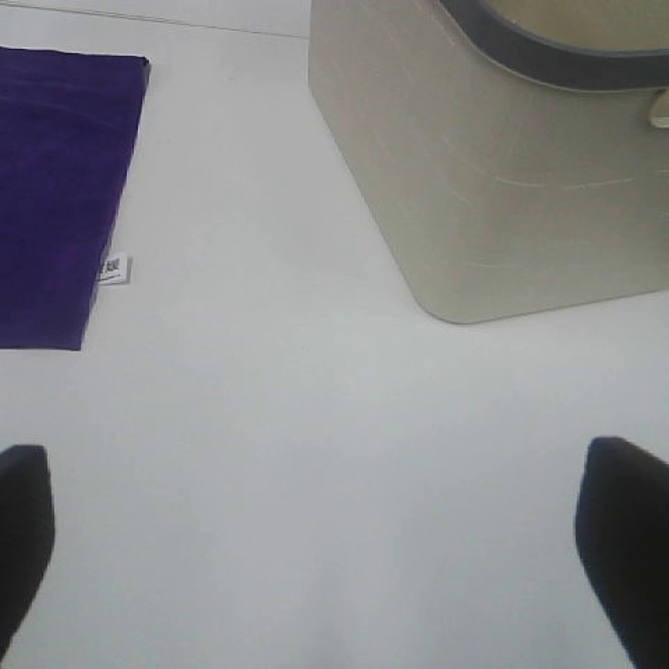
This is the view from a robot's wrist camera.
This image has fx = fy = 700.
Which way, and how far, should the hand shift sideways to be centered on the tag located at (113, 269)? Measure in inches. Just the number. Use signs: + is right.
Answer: -4.9
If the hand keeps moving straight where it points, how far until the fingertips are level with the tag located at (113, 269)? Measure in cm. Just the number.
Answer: 34.2
